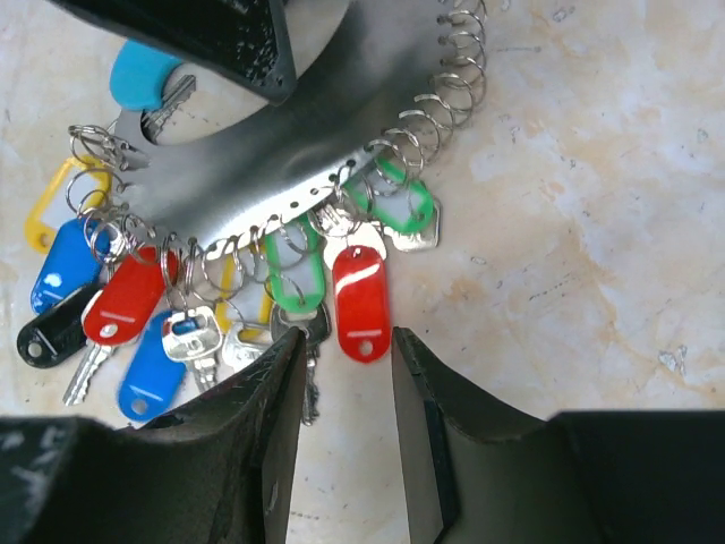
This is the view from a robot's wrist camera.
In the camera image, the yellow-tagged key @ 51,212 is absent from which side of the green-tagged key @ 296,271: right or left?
Right
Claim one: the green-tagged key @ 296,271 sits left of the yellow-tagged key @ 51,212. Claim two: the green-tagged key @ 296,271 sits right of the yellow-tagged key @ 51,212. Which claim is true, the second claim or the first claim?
The second claim
